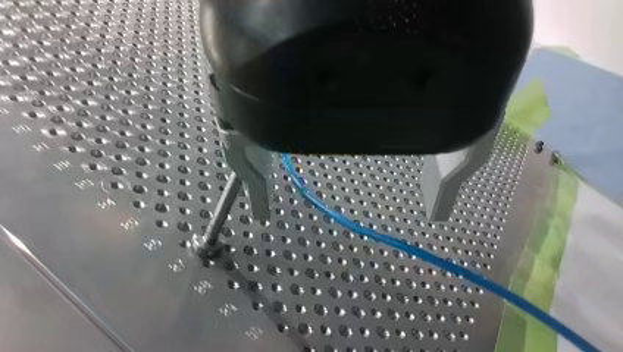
Query: the thin upright post @ (221, 216) vs point (331, 232), which is further away
Result: point (331, 232)
Query: For my depth test, please say which of point (187, 324) and point (401, 204) is the farther object.
Result: point (401, 204)
Query: How far away from the viewer does point (318, 191) sit, in mm? Leave out the unit.
Result: 378
Query: So how far away from us is point (225, 333) in this picture, in mm? Leave out the unit.
Result: 242
Query: What's the camera's distance to point (90, 19), in mm? Leave out the unit.
Result: 424
Query: Measure the straight-line distance from point (594, 201) to the thin upright post @ (221, 216). Measure in mm. Leave out the unit.
Result: 617
Query: How far is point (594, 201) from me, looking through this camera, in mm? Leave out the unit.
Result: 664
